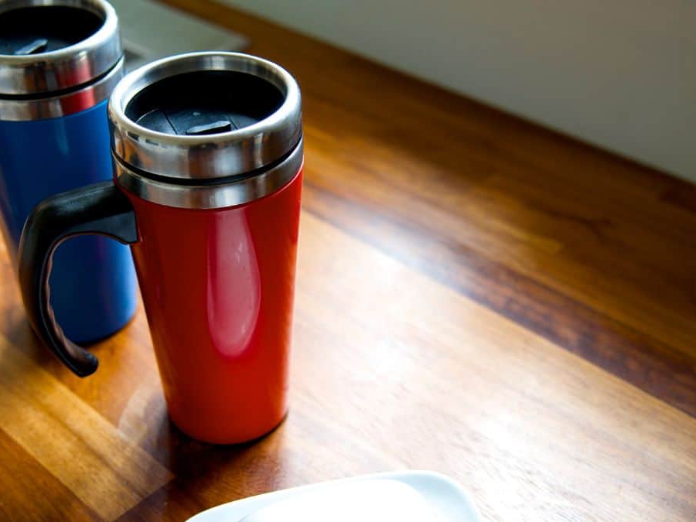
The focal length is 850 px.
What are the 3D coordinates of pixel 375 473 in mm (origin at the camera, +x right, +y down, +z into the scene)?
(16, 127, 510)

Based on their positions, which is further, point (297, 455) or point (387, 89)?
point (387, 89)

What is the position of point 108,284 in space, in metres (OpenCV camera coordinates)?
(-0.17, 0.02, 0.58)

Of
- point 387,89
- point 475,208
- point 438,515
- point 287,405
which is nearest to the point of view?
point 438,515

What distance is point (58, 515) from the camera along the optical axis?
489mm

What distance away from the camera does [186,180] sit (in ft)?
1.32

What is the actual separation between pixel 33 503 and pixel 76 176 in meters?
0.20

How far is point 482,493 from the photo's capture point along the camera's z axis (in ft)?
1.68

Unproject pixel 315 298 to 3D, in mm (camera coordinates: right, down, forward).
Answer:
(-25, 29, 643)

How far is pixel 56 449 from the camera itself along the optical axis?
0.53m

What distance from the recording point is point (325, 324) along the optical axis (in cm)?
62

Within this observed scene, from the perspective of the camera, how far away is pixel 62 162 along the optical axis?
0.51 m

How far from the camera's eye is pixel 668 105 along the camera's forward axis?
0.76 metres

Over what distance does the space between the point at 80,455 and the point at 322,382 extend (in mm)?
164

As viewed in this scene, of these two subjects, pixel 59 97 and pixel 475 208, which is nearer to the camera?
pixel 59 97

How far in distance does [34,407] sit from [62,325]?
0.21ft

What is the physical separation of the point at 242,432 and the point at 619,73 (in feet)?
1.58

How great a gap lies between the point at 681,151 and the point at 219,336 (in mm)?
495

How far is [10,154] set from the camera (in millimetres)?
507

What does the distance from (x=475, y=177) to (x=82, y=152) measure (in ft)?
1.24

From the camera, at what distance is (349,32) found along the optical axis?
94 cm

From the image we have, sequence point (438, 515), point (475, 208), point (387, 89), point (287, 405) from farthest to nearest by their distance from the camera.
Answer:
point (387, 89) > point (475, 208) > point (287, 405) > point (438, 515)
